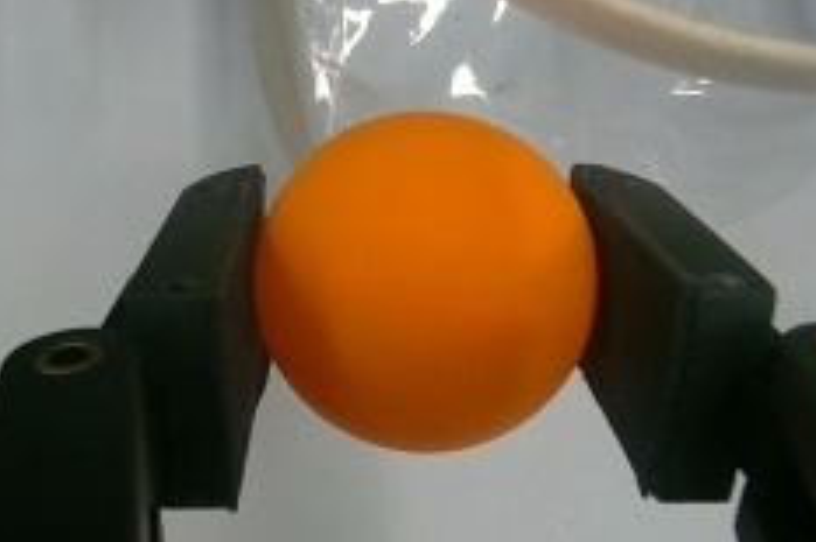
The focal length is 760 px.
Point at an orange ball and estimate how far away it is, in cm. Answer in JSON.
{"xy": [422, 253], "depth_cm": 8.9}
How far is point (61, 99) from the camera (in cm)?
32.9
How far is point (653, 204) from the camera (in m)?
0.10
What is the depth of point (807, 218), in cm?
29.4
